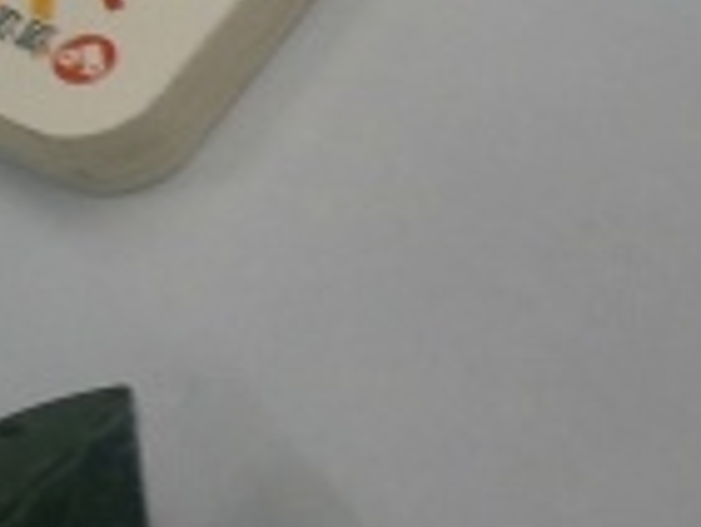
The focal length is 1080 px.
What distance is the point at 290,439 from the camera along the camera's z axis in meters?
0.109

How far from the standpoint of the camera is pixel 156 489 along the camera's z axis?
108mm

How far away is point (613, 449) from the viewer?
0.335ft

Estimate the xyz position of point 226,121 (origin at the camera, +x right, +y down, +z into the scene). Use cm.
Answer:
(-1.4, -1.6, 13.2)

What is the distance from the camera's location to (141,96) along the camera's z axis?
0.124m

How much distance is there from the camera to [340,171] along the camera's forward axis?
12.5 centimetres

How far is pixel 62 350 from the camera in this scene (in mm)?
119

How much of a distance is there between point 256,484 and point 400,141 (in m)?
0.043

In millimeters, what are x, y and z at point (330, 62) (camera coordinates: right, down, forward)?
(-2, -24, 134)

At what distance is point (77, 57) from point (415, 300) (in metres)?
0.046

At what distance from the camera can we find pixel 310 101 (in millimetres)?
131

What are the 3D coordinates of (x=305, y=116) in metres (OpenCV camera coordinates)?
(-0.004, -0.017, 0.130)

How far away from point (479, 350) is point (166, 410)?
0.032 meters

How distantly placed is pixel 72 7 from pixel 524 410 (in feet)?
0.226

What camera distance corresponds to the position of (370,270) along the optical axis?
0.118 meters

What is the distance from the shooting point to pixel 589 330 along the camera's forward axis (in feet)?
0.360
